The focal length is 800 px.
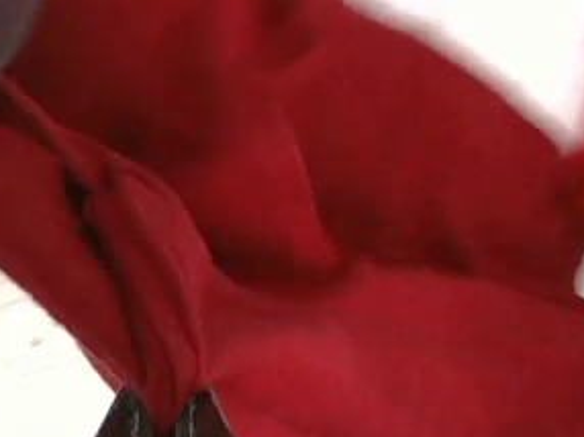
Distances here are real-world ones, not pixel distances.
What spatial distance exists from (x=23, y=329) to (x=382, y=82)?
24.9 cm

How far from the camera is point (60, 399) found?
1.263 feet

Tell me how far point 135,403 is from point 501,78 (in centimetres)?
50.5

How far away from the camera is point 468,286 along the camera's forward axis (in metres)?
0.44

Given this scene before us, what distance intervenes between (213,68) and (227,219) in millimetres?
75

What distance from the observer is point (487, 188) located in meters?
0.55

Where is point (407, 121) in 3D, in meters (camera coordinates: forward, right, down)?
(0.500, 0.067, -0.057)

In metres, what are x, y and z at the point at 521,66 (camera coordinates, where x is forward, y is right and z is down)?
(0.597, 0.157, -0.104)

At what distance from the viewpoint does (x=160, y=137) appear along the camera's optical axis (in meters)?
0.34

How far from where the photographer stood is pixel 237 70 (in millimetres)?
379

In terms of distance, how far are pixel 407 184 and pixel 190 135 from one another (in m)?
0.18

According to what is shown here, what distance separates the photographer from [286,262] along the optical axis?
360mm

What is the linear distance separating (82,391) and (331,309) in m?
0.13

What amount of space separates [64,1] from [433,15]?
0.876ft

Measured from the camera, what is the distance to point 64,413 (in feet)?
1.27

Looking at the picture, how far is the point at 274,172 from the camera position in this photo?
35.0 cm

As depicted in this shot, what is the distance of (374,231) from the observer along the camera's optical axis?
0.46 meters

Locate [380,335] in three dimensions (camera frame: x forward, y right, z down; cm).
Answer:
(39.3, 4.2, 5.7)
